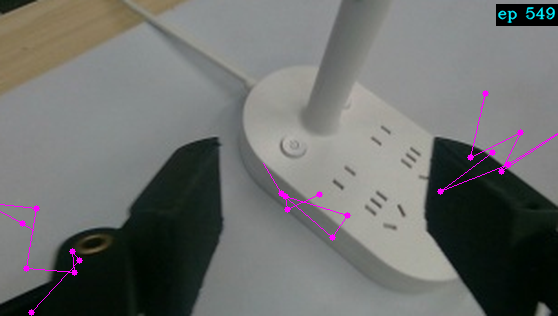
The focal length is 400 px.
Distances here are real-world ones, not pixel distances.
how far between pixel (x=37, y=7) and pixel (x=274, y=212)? 277 millimetres
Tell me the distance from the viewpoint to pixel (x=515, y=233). 70 millimetres
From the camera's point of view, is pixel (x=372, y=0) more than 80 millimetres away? Yes
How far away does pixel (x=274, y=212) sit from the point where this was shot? 255 millimetres
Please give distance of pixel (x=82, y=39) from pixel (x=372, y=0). 265 millimetres
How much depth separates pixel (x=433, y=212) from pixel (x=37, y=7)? 242 millimetres
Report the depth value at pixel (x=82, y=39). 331 millimetres
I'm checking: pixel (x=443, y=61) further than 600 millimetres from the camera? No
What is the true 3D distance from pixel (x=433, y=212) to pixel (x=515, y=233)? 29 millimetres
